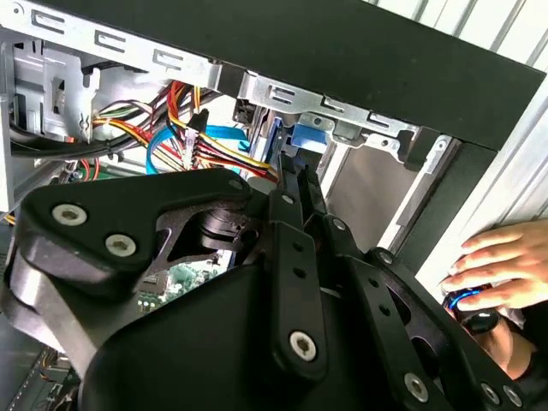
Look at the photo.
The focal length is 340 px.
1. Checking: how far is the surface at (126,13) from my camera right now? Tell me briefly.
The camera sees the surface at (126,13) at a depth of 5in.
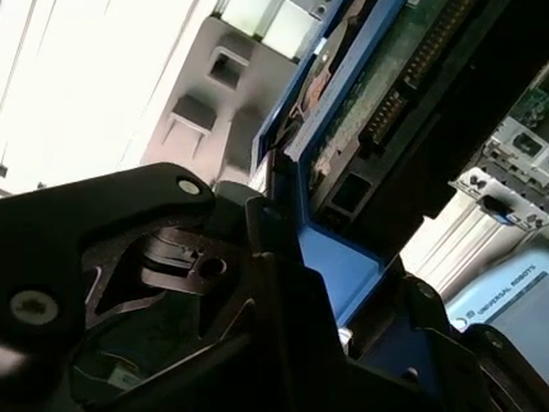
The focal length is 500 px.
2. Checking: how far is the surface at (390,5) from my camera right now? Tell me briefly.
The camera sees the surface at (390,5) at a depth of 6in.
